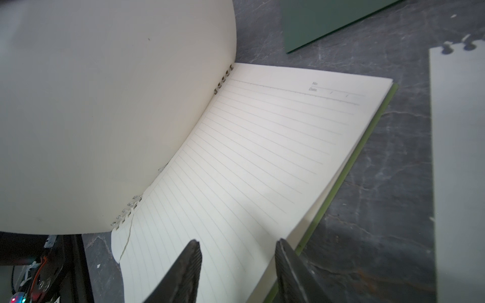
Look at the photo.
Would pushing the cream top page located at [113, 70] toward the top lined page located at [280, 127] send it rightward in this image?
Yes.
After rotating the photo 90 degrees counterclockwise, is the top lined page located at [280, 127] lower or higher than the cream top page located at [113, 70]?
Higher.
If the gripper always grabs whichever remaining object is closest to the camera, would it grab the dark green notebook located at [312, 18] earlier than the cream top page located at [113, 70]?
No.
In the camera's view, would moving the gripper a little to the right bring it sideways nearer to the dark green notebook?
Yes.
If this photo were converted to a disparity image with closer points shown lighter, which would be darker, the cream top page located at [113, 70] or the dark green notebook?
The dark green notebook.
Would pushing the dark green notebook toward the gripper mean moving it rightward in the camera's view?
No.
